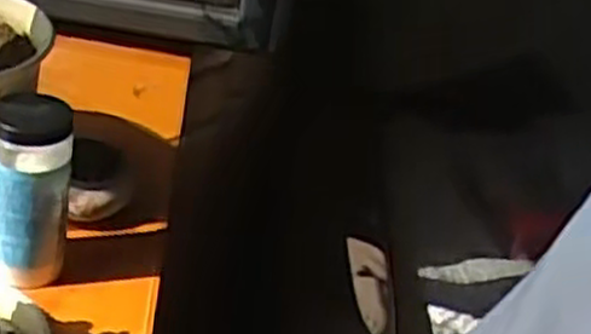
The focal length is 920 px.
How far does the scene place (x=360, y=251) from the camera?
134.2 cm

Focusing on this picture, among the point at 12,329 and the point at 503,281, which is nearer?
the point at 12,329

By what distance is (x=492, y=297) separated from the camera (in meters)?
1.567

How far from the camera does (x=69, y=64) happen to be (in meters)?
1.003

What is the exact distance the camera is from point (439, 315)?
1494mm

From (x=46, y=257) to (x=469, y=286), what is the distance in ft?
3.231

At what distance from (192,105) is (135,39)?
183mm

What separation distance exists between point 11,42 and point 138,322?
279 mm

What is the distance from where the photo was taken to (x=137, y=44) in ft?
3.524

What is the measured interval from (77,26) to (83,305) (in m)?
0.439

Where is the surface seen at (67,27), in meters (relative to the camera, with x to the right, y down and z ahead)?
(-0.266, -0.163, 1.046)

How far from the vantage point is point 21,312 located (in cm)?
67.0

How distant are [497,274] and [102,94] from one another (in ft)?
2.841

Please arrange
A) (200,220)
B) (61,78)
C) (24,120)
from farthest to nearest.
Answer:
1. (200,220)
2. (61,78)
3. (24,120)

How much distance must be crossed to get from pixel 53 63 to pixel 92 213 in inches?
11.13

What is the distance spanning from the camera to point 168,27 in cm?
105.3

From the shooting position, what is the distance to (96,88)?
971mm

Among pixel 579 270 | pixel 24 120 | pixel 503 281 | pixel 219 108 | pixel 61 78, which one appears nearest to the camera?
pixel 579 270

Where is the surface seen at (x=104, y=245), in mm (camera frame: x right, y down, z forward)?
(-169, 69, 798)

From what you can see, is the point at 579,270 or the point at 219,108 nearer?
the point at 579,270

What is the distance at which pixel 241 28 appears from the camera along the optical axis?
1.048 meters

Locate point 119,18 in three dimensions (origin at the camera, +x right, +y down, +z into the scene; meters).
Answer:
(-0.203, -0.171, 1.041)
